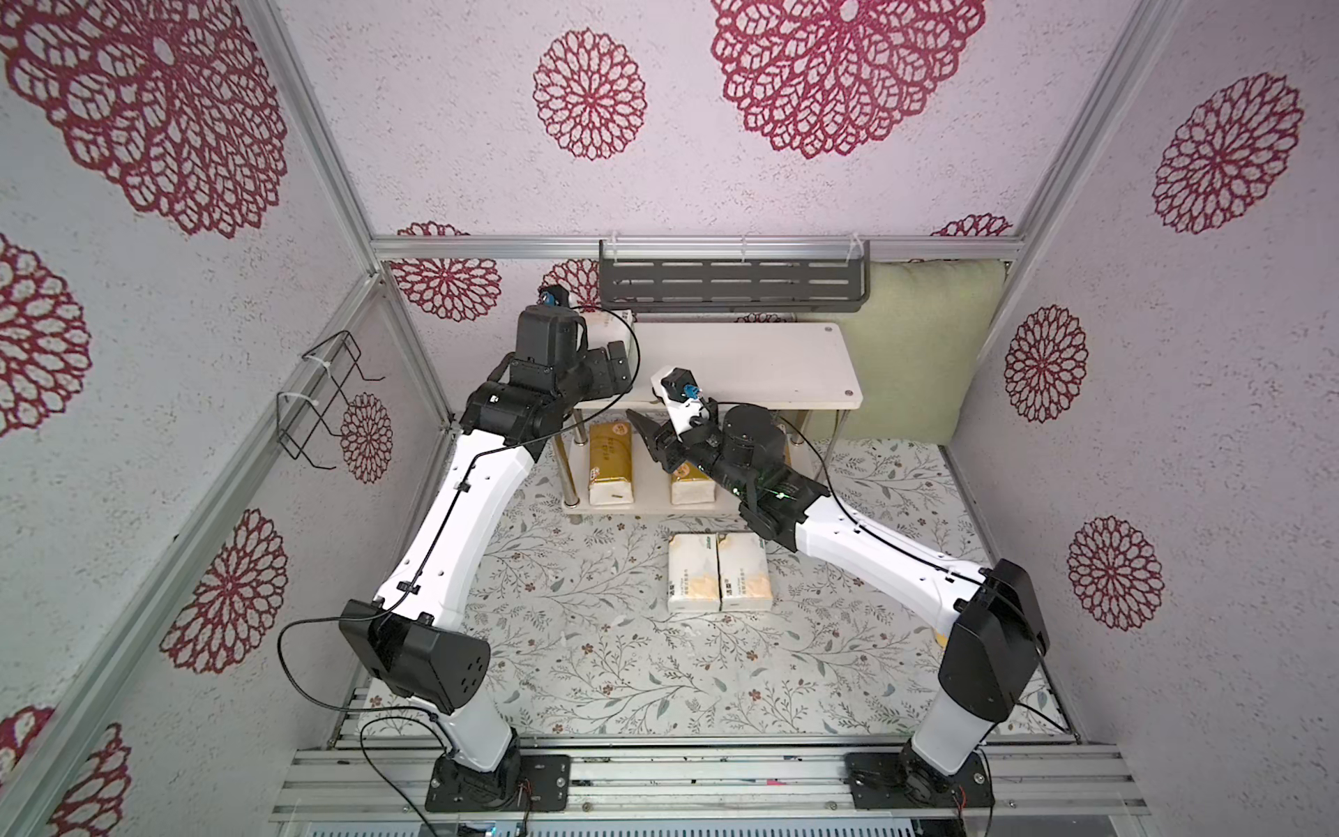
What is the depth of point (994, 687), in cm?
45.9
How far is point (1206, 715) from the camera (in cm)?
65.9
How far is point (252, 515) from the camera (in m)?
0.704
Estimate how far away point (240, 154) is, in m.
0.678
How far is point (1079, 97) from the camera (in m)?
0.798
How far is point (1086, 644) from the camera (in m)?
0.844
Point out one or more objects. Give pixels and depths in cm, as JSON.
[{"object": "green fabric cushion", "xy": [910, 350], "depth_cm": 100.1}, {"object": "aluminium base rail", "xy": [371, 786], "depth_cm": 75.5}]
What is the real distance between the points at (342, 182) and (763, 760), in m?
1.134
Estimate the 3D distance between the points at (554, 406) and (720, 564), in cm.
51.2
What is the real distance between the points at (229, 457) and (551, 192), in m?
0.631
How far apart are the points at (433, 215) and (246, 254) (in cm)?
31.4
